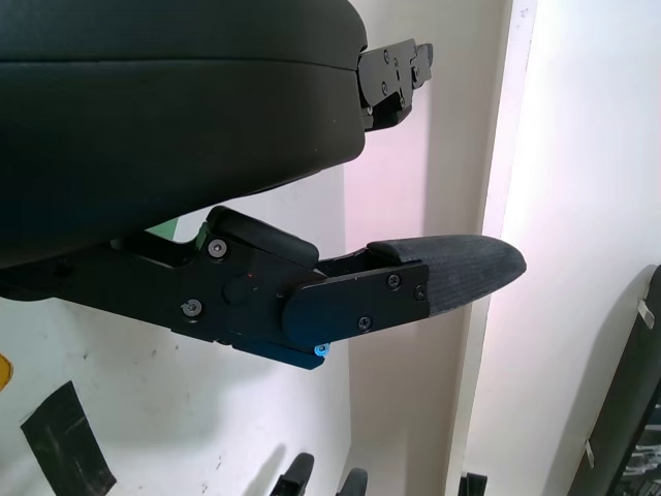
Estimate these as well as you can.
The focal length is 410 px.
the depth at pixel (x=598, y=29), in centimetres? 44.3 cm
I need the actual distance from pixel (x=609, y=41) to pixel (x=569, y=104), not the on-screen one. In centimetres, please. 7.1 cm
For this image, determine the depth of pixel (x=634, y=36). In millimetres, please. 438 mm
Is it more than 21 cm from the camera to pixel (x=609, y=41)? yes
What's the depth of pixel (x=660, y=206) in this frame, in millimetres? 501 mm
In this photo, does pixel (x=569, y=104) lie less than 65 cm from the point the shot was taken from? yes
